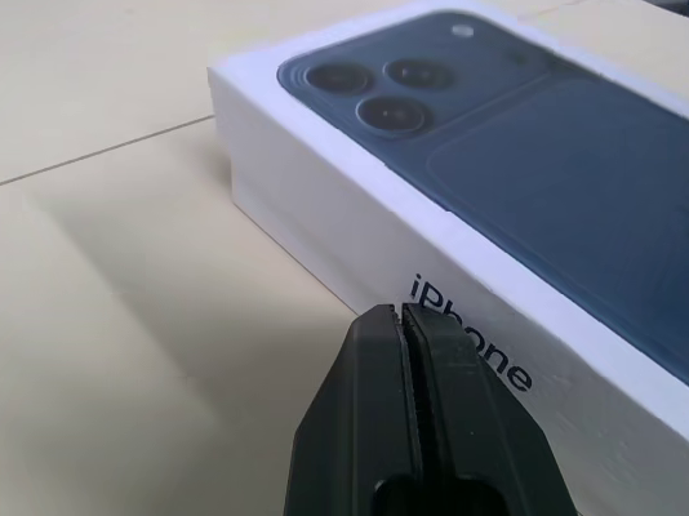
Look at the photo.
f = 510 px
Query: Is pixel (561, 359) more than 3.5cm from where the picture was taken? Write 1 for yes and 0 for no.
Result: 1
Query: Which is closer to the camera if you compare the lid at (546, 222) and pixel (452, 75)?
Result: the lid at (546, 222)
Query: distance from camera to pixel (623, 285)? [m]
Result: 0.089m
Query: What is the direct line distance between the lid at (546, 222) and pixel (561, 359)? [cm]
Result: 3.0cm
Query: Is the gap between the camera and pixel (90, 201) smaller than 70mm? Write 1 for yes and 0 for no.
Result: 0
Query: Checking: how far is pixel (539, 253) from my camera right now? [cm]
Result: 9.2cm
